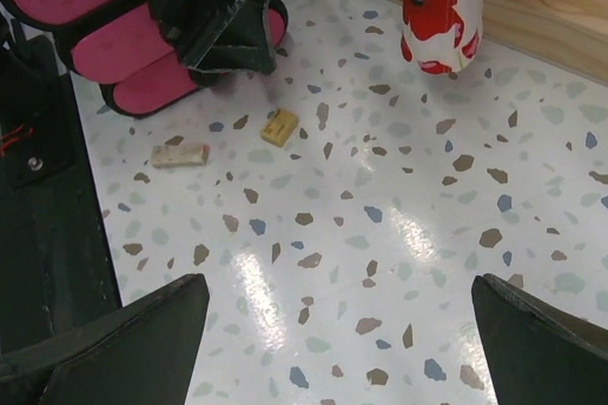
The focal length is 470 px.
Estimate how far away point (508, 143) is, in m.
0.396
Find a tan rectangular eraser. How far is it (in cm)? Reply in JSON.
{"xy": [278, 128], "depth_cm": 42.9}
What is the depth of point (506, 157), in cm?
39.2
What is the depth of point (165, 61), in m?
0.435
